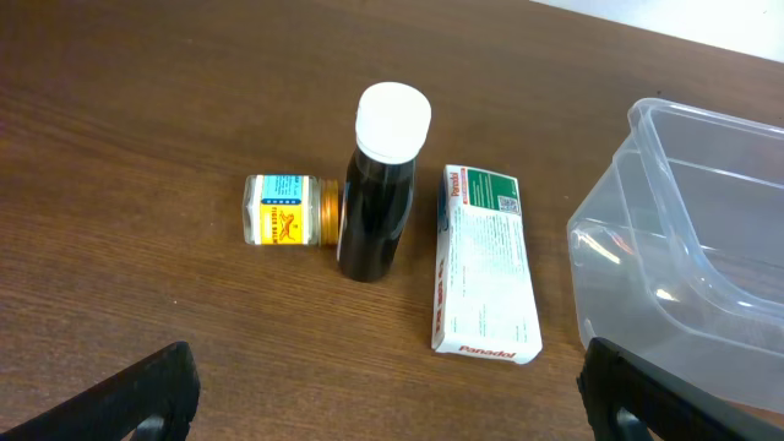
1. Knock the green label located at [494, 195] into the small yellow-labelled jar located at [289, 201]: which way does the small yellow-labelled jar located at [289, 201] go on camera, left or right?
left
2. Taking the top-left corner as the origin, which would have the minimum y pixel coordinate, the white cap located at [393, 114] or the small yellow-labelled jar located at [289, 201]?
the white cap
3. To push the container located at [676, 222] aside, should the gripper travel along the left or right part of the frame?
right
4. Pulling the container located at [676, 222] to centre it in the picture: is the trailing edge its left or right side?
right
